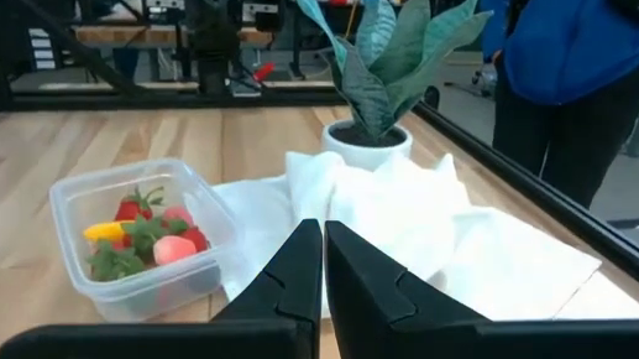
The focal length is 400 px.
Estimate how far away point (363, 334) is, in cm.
7.2
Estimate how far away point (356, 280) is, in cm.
7.5
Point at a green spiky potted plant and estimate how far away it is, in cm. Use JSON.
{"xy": [385, 68], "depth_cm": 36.8}
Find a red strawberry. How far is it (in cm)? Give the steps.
Location: (137, 204)
Edge pixels: (120, 203), (160, 203)
Span in the image = 160 - 120 = 40 px
Real span ~ 3.6 cm
Distance from the camera = focal length * real span / span in the image = 400 * 3.6 / 40 = 36.0 cm
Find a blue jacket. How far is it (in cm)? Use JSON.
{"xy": [574, 46], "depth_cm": 97.4}
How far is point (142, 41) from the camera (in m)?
1.58
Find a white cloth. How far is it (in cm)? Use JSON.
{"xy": [497, 264], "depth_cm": 29.5}
